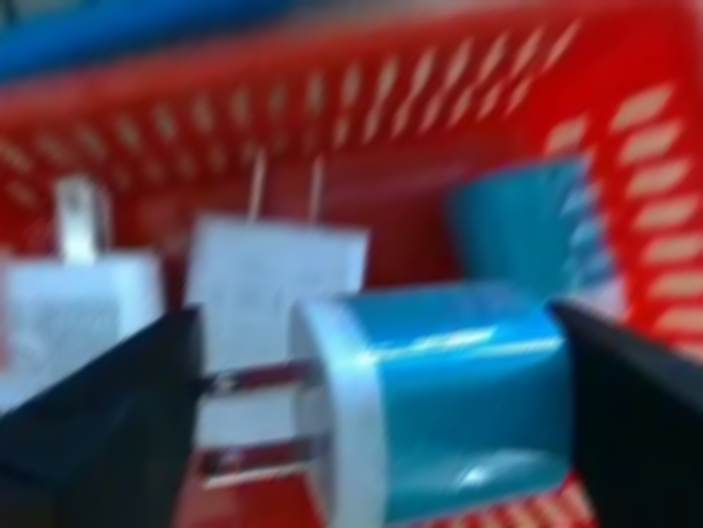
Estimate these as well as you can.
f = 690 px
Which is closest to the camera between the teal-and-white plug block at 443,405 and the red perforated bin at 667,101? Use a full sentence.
Checking the teal-and-white plug block at 443,405 against the red perforated bin at 667,101, the one with less depth is the teal-and-white plug block.
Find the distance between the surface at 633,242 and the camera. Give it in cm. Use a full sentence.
From the lens, the surface at 633,242 is about 14.7 cm away.
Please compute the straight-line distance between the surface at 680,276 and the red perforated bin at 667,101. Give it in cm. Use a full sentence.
The straight-line distance between the surface at 680,276 and the red perforated bin at 667,101 is 3.4 cm.
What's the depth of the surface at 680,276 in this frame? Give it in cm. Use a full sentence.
The distance between the lens and the surface at 680,276 is 13.9 cm.
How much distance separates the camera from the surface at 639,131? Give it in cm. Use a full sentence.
In this image, the depth of the surface at 639,131 is roughly 13.8 cm.
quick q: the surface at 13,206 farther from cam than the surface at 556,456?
yes
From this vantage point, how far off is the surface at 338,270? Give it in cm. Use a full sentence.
The distance from the camera to the surface at 338,270 is 14.4 cm.
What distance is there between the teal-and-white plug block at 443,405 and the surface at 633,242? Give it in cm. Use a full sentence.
The segment joining the teal-and-white plug block at 443,405 and the surface at 633,242 has a length of 7.2 cm.
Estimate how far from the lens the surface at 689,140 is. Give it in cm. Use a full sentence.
From the look of it, the surface at 689,140 is 12.8 cm from the camera.
